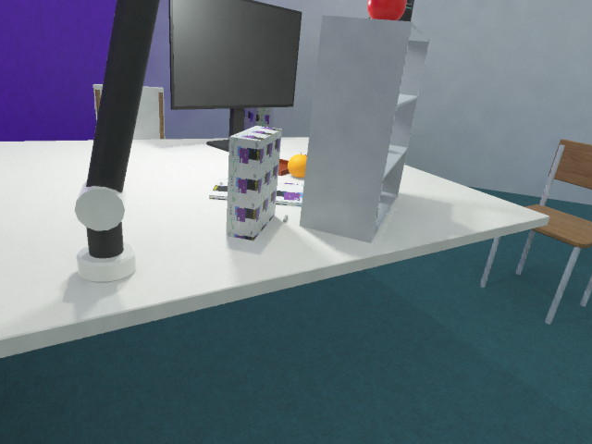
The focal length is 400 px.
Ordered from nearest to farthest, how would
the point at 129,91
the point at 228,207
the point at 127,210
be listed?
the point at 129,91 → the point at 228,207 → the point at 127,210

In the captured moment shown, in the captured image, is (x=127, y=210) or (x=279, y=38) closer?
(x=127, y=210)

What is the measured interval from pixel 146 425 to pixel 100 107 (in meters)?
1.095

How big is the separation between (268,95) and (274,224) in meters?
0.917

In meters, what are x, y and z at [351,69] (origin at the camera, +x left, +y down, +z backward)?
(-0.106, -0.291, -0.771)

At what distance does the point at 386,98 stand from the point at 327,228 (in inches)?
11.73

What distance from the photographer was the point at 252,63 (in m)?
1.551

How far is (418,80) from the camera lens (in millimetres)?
1086

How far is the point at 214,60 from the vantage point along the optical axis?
1419mm

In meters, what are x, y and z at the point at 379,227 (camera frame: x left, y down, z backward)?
(-0.199, 0.012, -0.954)

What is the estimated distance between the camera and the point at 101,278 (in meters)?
0.625

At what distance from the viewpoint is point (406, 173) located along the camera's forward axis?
148.7 cm

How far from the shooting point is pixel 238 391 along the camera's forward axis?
1.443 meters

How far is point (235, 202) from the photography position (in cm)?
80.2

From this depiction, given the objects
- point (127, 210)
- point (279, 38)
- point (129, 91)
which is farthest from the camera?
point (279, 38)

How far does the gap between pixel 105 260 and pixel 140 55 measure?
1.009ft

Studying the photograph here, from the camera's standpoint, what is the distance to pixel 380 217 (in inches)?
39.62

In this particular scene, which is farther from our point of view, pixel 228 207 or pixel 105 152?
pixel 228 207

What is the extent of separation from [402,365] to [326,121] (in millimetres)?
1208

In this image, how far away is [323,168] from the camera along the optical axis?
0.856 metres

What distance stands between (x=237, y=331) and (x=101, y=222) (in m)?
1.248

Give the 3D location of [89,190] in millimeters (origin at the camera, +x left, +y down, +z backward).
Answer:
(295, -46, -579)
